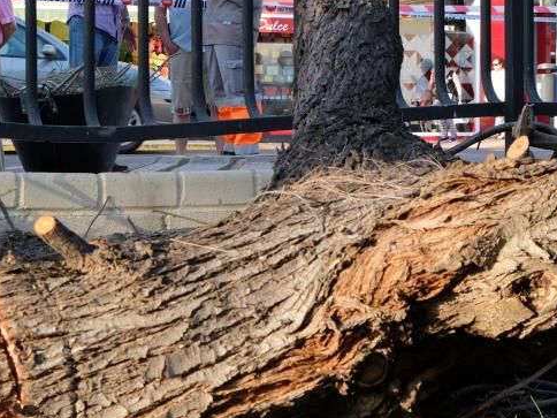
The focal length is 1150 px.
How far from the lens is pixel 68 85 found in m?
4.25

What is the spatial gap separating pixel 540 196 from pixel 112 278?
86cm

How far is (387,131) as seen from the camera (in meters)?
3.28

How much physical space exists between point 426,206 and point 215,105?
2.19 m

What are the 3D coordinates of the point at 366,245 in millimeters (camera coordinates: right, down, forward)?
(172, 72, 2285)

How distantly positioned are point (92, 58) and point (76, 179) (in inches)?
18.2

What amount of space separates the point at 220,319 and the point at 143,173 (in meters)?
1.62

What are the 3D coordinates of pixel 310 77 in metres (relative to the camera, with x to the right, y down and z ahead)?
(0.10, -0.40, 3.47)

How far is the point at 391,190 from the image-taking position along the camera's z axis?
264 cm

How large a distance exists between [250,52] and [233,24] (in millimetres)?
1443

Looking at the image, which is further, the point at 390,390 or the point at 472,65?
the point at 472,65

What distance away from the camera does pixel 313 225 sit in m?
2.48

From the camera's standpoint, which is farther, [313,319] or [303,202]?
[303,202]

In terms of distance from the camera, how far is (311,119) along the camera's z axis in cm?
334

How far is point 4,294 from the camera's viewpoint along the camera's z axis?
2.24 meters

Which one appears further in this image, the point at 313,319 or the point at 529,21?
the point at 529,21

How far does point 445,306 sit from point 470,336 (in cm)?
22

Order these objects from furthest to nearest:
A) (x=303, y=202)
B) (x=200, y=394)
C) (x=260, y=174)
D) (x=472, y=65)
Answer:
(x=472, y=65) > (x=260, y=174) > (x=303, y=202) > (x=200, y=394)

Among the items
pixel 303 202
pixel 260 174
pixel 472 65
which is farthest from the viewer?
pixel 472 65

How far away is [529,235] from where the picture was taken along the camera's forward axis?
221cm

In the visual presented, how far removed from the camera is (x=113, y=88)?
4102 mm

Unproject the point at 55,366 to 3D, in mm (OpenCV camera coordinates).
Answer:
(-422, 299, 2158)

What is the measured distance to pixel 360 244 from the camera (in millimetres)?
2284
